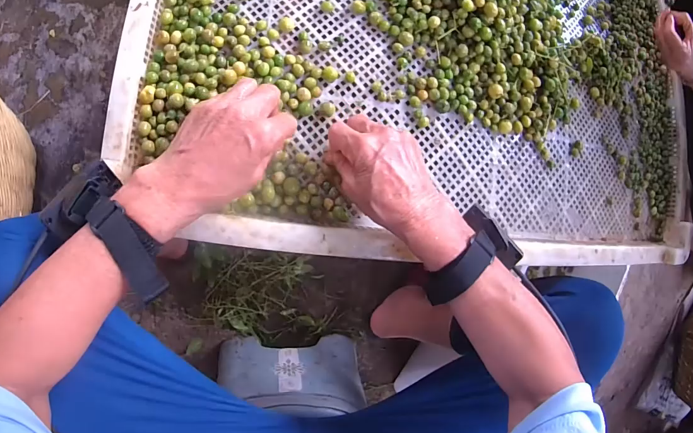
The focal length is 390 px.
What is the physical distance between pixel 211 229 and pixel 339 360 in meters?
0.375

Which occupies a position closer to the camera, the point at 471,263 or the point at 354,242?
the point at 471,263

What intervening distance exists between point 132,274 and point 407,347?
600 millimetres

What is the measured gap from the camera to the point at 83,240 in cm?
21.4

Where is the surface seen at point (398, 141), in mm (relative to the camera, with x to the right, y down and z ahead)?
(43, -59, 307)

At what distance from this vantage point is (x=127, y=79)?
29.7 centimetres

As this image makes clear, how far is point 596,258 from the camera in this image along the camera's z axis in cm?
40.4

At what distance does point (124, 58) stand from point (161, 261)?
0.413 metres

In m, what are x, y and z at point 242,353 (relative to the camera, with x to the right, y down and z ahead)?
(-0.162, 0.230, 0.600)

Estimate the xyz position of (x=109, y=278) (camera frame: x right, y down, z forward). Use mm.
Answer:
(-154, 46, 222)

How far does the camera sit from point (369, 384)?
72.3 centimetres

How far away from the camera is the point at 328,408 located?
0.482 metres

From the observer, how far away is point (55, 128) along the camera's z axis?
55.8 cm

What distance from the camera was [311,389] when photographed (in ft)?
1.651

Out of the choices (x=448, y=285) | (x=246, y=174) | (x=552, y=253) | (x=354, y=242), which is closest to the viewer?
(x=246, y=174)

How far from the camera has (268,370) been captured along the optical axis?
0.542 meters

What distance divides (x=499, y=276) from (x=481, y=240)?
0.033 meters

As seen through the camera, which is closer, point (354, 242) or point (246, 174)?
point (246, 174)

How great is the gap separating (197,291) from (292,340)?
19.1cm

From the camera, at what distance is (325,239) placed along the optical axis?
1.116ft

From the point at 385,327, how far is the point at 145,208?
0.492 m

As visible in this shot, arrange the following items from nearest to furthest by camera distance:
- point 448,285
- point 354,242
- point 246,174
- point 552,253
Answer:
1. point 246,174
2. point 448,285
3. point 354,242
4. point 552,253
